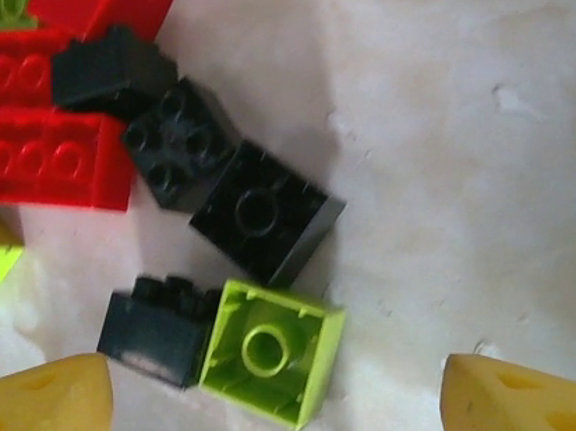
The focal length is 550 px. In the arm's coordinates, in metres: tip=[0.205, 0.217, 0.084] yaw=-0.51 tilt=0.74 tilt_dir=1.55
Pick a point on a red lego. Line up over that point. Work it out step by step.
Red lego: pixel (24, 158)
Spot straight below the gripper: (375, 338)
Error right in the picture ≈ -0.119 m
Error up in the picture ≈ 0.059 m
Picture right, in the arm's axes = (cos(yaw), sin(yaw)) = (cos(-0.51), sin(-0.51)) = (0.873, -0.488)
Picture up, in the arm's axes = (-sin(yaw), cos(yaw)) = (0.488, 0.873)
Move = error right * picture right + error up * picture up = -0.119 * (0.873, -0.488) + 0.059 * (0.488, 0.873) = (-0.075, 0.110) m
New position = tip + move = (0.205, 0.217) + (-0.075, 0.110) = (0.130, 0.327) m
Distance to move = sqrt((-0.075)^2 + 0.110^2) = 0.133 m
Lined up to begin with (within 0.02 m)? 0.133 >= 0.02, so no
